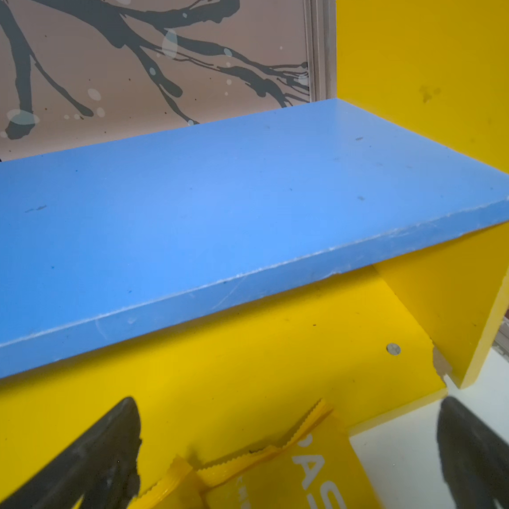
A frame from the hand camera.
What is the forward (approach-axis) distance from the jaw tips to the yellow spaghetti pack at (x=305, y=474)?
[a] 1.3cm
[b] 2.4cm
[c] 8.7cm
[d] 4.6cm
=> [b] 2.4cm
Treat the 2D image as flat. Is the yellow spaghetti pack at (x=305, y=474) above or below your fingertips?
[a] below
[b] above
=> [a] below
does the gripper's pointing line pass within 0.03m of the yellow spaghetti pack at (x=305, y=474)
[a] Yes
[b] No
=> [b] No
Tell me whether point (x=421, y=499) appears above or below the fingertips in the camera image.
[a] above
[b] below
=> [b] below
